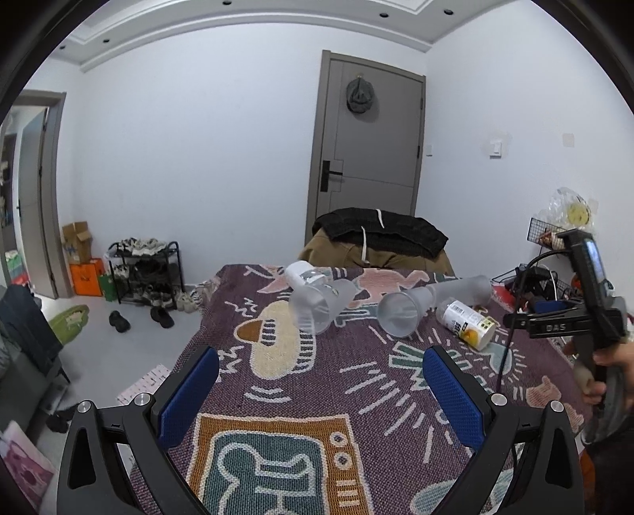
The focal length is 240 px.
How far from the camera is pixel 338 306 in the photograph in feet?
1.409

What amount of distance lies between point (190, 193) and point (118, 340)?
3.895 ft

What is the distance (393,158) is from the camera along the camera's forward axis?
5.510 ft

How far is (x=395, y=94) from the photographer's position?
145.7cm

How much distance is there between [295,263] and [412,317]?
281mm

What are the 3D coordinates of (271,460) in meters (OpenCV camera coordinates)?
(-0.049, 0.192, 0.195)

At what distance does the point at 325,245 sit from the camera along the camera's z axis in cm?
81.2

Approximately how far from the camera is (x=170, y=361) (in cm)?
118.2

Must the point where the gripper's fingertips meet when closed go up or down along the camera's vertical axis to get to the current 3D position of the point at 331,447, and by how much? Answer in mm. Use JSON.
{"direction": "down", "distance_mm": 152}

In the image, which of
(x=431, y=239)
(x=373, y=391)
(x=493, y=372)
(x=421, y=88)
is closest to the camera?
(x=373, y=391)

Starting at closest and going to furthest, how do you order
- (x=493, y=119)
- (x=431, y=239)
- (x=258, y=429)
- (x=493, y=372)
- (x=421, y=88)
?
(x=258, y=429) < (x=493, y=372) < (x=431, y=239) < (x=493, y=119) < (x=421, y=88)

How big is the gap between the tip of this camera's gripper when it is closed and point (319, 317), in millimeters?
275

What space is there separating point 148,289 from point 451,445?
6.727ft

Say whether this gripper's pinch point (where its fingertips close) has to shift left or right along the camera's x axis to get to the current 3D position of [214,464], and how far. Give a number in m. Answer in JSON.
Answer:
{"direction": "left", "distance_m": 0.106}

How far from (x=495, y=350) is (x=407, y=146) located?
5.773 ft

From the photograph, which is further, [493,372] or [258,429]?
[493,372]

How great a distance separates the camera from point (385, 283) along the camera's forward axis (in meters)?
0.617

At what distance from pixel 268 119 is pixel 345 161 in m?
0.642

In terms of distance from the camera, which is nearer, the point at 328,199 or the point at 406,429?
the point at 406,429

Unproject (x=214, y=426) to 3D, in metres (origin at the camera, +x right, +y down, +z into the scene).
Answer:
(-0.119, 0.172, 0.219)

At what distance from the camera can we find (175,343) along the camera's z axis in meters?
1.331

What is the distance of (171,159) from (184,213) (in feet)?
1.446

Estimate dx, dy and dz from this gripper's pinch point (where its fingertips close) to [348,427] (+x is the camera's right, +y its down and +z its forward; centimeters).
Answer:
(3.5, 14.4, 11.4)

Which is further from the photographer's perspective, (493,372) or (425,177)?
(425,177)

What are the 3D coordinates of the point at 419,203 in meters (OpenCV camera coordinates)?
(0.806, -0.581, 1.794)

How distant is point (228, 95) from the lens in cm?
131.6

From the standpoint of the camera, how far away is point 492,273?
1.044m
